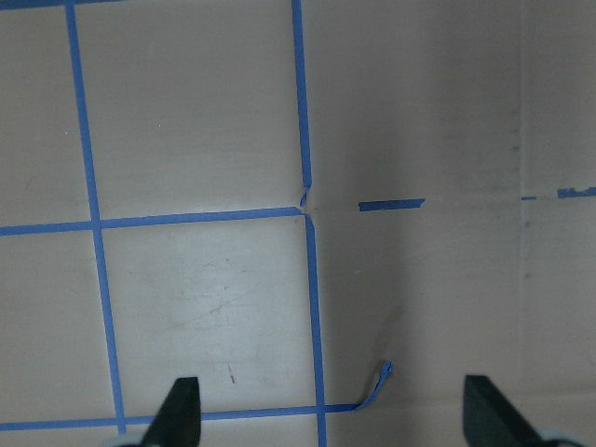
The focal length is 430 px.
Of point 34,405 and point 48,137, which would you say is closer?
point 48,137

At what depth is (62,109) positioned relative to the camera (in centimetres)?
47.3

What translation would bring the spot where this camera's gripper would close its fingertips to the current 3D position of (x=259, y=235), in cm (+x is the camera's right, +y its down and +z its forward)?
(-6.0, -4.5, 33.0)

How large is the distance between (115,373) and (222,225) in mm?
222

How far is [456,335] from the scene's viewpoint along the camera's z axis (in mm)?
506

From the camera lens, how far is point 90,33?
0.462 m

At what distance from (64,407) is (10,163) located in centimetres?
29.5

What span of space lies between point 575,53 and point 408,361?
39.0cm

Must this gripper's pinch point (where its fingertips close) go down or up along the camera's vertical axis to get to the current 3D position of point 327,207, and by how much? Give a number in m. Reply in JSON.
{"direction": "up", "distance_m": 0.076}

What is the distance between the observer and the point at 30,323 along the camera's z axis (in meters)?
0.505

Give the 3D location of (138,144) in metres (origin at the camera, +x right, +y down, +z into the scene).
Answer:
(-0.182, -0.087, 0.478)

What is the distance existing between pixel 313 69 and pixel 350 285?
24.5 cm

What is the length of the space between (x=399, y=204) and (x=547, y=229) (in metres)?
0.171

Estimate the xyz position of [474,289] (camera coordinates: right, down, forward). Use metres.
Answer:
(0.200, 0.077, 0.498)

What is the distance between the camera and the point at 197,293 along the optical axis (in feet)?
1.641

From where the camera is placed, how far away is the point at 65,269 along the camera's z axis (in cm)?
49.7

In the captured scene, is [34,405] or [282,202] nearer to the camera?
[282,202]

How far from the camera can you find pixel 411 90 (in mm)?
469

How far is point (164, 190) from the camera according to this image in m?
0.484

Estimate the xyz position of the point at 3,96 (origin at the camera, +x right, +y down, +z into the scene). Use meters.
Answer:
(-0.328, -0.139, 0.471)

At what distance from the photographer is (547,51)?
0.463 metres

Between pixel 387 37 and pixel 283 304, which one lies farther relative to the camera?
pixel 283 304

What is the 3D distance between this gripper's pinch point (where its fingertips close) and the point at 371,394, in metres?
0.391

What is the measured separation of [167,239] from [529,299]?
424mm

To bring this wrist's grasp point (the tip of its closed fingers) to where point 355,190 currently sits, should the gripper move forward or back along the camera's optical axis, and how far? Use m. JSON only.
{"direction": "forward", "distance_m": 0.323}
